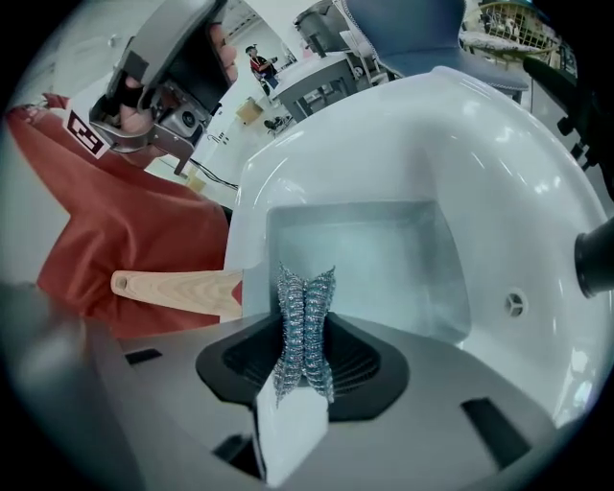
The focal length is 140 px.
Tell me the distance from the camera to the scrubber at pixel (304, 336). 8.2 cm.
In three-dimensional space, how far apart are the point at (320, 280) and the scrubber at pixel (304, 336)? 3.7 cm.
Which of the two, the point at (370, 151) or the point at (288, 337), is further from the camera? The point at (370, 151).
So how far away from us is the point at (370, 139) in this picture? 15.1 cm.
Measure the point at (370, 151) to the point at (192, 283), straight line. 23.0 cm.
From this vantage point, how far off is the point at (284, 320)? 8.6 cm.
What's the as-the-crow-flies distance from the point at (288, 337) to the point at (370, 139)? 22.2 cm.
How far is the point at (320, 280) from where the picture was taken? 9.5 cm.
